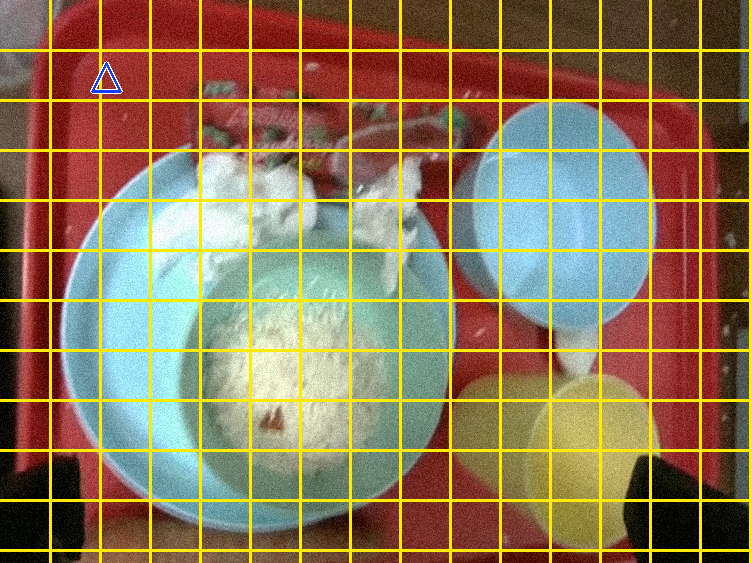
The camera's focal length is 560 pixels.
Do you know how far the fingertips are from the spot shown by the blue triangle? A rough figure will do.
about 9 inches
